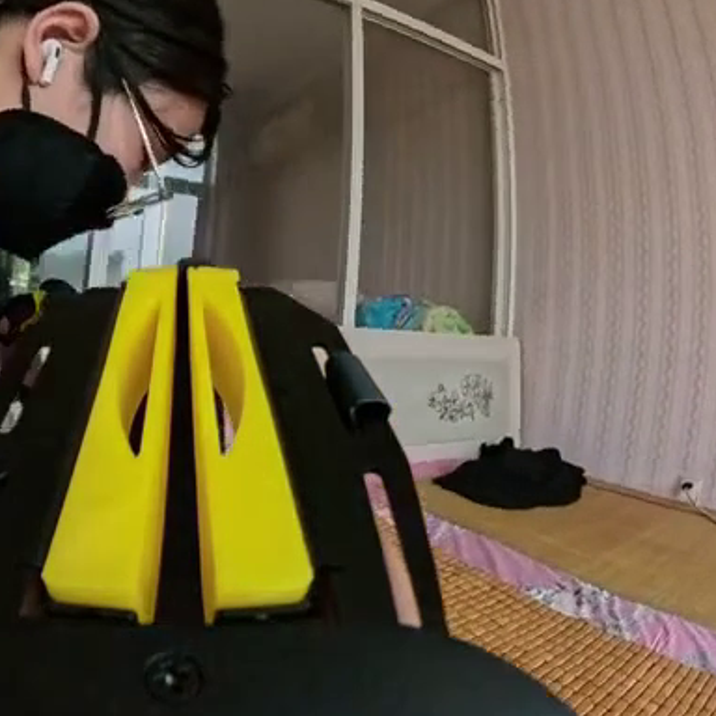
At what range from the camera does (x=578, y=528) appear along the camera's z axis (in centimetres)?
179.5

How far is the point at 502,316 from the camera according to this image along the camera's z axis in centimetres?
270.9

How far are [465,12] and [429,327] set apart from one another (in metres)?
1.69

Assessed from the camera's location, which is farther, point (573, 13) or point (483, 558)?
point (573, 13)

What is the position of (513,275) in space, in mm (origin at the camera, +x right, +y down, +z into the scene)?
(814, -397, 2712)

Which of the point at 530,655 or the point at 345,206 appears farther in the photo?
the point at 345,206

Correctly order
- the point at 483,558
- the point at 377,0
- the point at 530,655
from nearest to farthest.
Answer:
the point at 530,655
the point at 483,558
the point at 377,0

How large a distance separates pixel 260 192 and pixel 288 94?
0.45 metres

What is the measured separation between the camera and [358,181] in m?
2.18

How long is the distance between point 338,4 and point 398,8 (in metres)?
0.37

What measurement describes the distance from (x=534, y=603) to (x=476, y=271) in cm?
174.9

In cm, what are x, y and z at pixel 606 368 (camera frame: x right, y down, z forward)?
(114.9, 7.5, 237.4)

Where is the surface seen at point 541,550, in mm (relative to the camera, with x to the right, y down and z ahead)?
(592, 592, 1604)

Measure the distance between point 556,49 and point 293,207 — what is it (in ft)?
5.37

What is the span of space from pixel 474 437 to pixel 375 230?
1.04m

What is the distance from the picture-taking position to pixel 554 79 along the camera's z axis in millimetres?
2420

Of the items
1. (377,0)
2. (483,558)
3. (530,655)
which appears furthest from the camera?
(377,0)

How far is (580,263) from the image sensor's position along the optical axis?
244.3cm

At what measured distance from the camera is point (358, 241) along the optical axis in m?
2.21

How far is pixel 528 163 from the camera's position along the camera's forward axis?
8.521 ft

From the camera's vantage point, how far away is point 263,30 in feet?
6.17

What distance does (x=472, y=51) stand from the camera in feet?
8.04

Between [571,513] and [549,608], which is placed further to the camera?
[571,513]
